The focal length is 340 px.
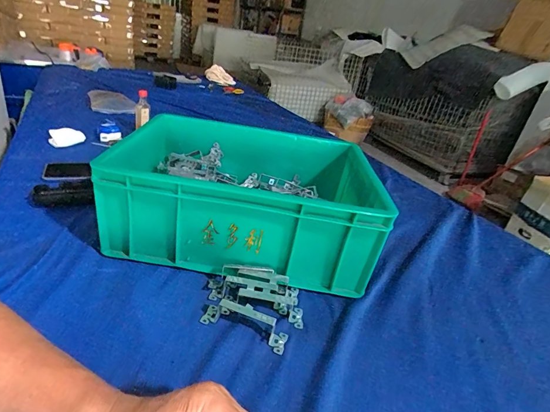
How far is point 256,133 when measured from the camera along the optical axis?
682mm

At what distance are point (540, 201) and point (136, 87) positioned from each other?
2.076 meters

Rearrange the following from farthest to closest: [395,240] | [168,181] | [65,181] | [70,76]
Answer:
[70,76] > [395,240] > [65,181] > [168,181]

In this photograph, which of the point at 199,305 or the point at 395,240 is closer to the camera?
the point at 199,305

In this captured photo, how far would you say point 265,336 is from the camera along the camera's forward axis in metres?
0.418

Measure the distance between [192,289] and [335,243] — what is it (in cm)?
20.7

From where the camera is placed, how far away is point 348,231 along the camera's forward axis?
46.5 cm

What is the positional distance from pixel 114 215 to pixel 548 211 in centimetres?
212.1

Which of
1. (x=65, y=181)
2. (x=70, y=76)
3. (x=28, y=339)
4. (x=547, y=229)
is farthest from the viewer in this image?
(x=547, y=229)

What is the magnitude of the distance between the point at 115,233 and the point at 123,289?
8.1cm

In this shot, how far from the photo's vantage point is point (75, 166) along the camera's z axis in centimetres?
69.0

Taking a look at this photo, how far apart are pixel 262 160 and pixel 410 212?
36.6 centimetres

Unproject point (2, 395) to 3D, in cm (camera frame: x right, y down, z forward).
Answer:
(-21.8, 15.2, 25.7)

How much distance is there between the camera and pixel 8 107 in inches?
55.55

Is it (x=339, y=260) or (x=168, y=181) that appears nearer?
(x=168, y=181)

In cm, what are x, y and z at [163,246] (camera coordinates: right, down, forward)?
(-16.2, 5.8, 48.3)

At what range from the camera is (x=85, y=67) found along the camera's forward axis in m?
1.516

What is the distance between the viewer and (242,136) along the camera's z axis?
0.683m

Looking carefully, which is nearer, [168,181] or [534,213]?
[168,181]

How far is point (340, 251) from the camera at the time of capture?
0.486 meters

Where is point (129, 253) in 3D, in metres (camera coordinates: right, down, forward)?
(-0.211, 0.069, 0.481)

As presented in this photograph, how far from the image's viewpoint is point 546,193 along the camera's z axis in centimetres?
186.7

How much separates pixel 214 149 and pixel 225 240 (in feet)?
0.899
